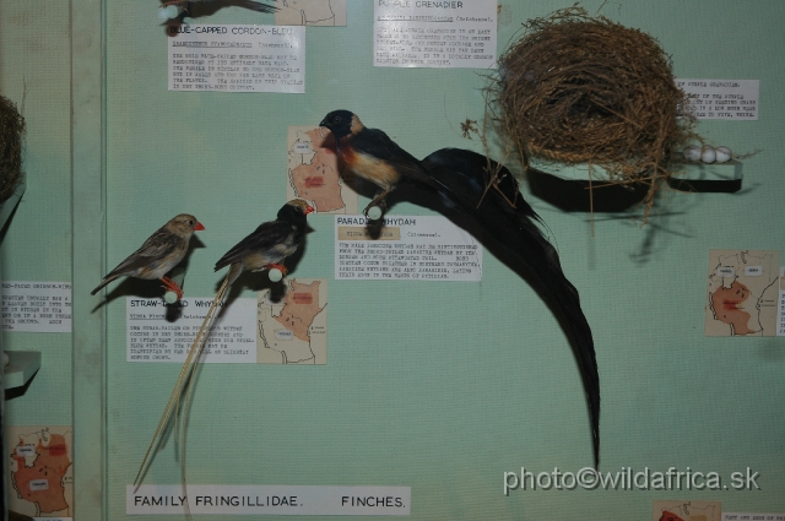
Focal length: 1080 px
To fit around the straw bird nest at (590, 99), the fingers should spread 151mm.
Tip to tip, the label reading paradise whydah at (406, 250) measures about 125mm.
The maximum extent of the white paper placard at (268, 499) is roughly 248mm.
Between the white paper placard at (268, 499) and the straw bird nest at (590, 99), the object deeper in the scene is the white paper placard.
